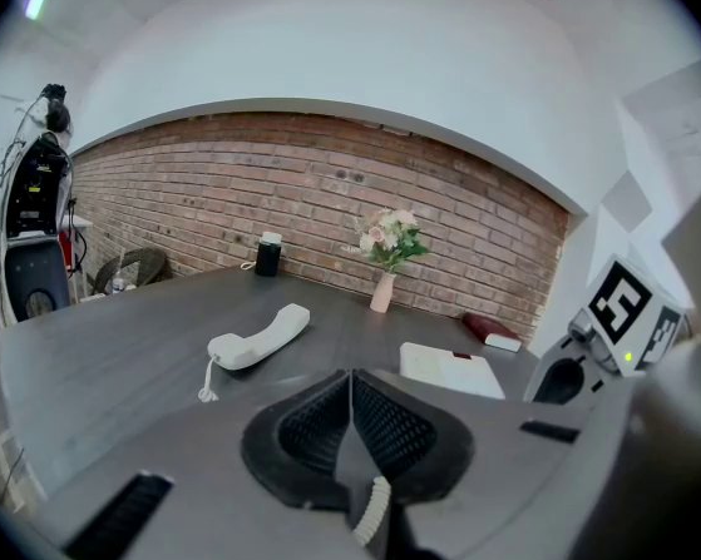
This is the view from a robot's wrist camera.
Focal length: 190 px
distance camera the spot at pixel column 181, row 244 -> 78.8 cm
Let me know whether the spot at pixel column 189, row 285 is farther from the camera than 30 cm. (yes/no) -> yes
In this picture, how far from the camera is the spot at pixel column 389, row 168? -> 66.6 cm
